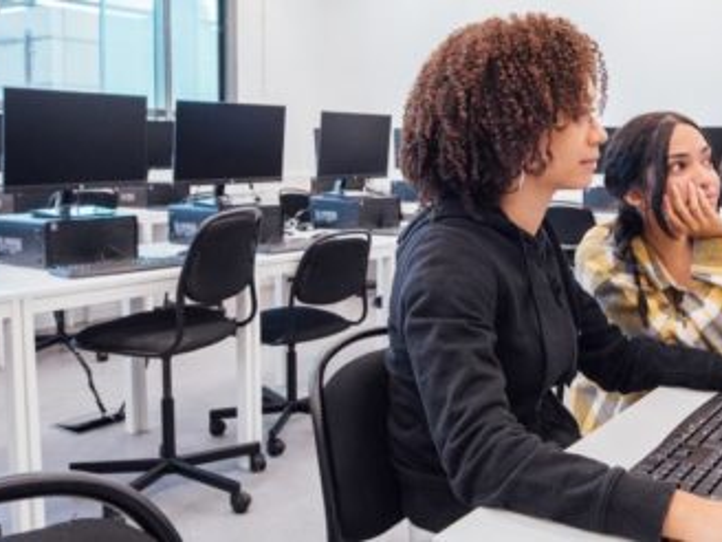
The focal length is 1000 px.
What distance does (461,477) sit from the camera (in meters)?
0.96

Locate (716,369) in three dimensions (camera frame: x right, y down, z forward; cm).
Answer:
(49, 14, 134)

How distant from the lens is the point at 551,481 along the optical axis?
34.9 inches

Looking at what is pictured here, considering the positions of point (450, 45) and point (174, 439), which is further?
point (174, 439)

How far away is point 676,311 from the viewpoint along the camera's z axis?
5.34 ft

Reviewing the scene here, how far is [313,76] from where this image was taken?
7.37 meters

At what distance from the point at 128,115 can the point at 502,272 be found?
2.09 m

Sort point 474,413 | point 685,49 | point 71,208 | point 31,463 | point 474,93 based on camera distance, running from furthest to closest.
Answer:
1. point 685,49
2. point 71,208
3. point 31,463
4. point 474,93
5. point 474,413

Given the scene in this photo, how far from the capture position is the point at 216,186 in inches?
136

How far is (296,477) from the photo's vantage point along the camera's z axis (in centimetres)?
294

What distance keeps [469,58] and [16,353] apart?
1.64 metres

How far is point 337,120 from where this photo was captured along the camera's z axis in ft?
12.5

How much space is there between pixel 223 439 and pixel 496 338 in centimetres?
236

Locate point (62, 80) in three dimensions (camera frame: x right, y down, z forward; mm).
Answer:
(-1704, -1110, 6216)

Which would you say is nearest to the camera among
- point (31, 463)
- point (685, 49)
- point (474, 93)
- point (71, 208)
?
point (474, 93)

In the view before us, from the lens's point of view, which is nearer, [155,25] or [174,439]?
[174,439]

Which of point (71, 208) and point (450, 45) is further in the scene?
point (71, 208)

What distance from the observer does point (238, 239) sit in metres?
2.80

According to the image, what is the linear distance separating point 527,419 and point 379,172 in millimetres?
2872

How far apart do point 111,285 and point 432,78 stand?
163 cm

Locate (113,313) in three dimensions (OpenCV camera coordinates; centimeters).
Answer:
(-120, 21, 524)

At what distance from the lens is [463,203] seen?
1.19 metres

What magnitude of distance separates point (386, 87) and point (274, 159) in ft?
12.3
